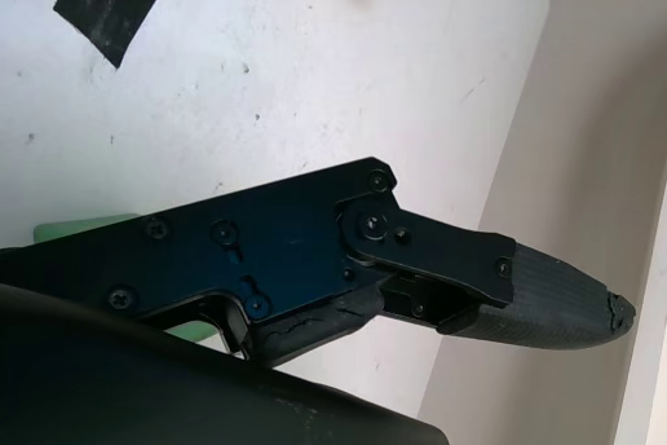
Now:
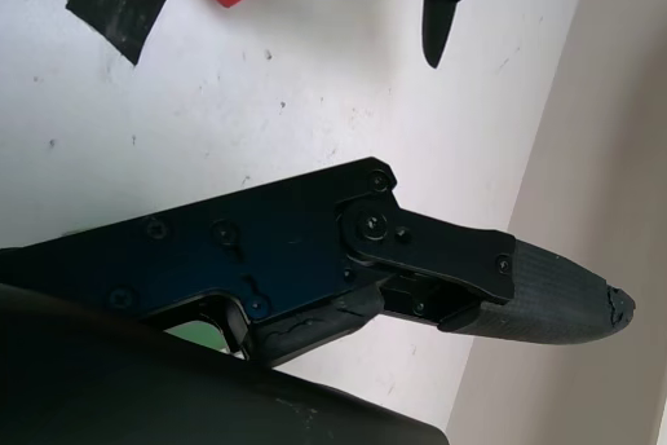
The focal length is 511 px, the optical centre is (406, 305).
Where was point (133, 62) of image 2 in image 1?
[115, 65]
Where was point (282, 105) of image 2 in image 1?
[257, 117]
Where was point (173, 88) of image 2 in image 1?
[153, 93]
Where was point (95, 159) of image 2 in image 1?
[72, 156]
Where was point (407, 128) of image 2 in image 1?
[376, 147]
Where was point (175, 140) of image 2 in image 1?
[151, 143]
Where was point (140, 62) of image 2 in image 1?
[122, 66]
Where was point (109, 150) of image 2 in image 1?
[86, 149]
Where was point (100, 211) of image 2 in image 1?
[73, 207]
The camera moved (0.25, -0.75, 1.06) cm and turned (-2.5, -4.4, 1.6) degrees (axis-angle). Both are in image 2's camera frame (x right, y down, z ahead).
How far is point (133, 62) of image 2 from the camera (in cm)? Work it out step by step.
In image 1: (115, 65)
Lens distortion: small
With the camera's turn undone = (115, 65) rotated by (2.5, 4.4, -1.6) degrees = (153, 55)
Parallax in x = 153 - 133 = 20 px
Pixels from centre = 153 - 406 = -253 px
Depth = (focal length · move right - pixels from centre · move ahead) / parallax = (511 · 0.25 - (-253) · 1.06) / 20 = (127.75 - (-268.18)) / 20 = 395.93 / 20 = 19.8 cm
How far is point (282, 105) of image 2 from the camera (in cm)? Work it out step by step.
In image 1: (257, 117)
Lens distortion: small
With the camera's turn undone = (257, 117) rotated by (2.5, 4.4, -1.6) degrees = (291, 99)
Parallax in x = 291 - 282 = 9 px, too small to triangulate
Estimated depth ≈ 27.9 cm
